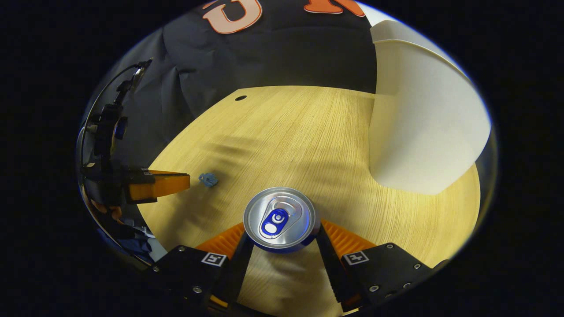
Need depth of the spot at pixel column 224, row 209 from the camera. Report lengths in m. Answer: 0.196
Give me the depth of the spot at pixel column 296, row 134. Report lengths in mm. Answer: 274
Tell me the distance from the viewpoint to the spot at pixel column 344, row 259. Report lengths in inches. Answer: 2.4
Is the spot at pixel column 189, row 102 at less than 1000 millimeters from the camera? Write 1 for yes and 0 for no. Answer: 1
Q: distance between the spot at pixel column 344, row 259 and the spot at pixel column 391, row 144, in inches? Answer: 5.3
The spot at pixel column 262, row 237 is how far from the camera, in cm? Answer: 9.9
